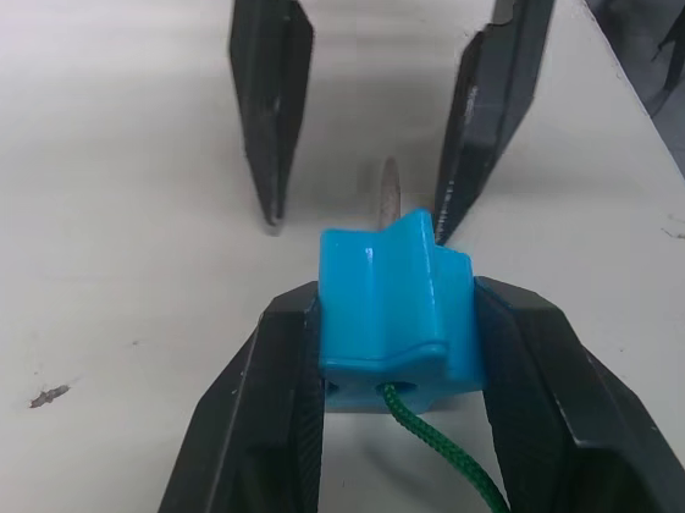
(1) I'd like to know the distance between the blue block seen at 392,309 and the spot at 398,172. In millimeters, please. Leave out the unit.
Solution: 54
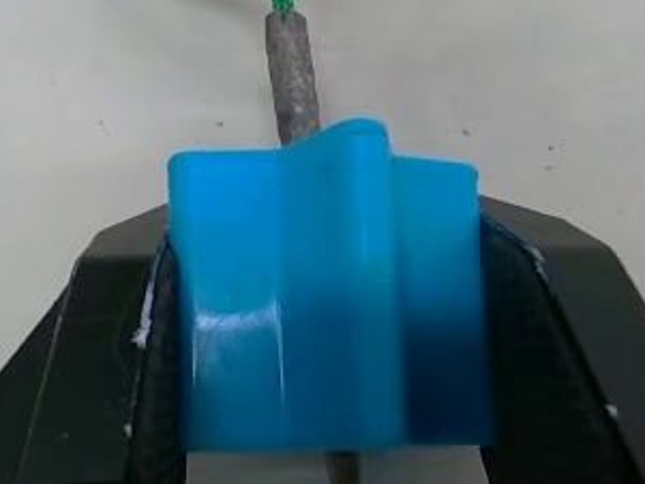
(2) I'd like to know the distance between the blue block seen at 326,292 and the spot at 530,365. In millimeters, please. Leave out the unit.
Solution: 19
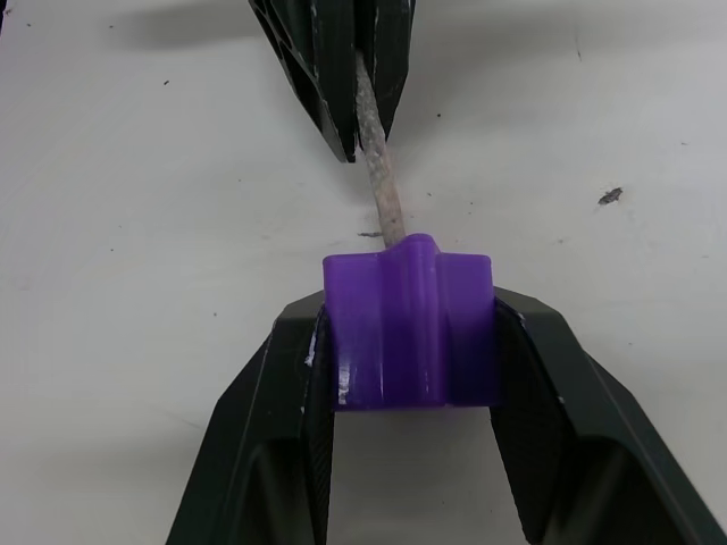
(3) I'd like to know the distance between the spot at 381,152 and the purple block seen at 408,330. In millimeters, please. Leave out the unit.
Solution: 41
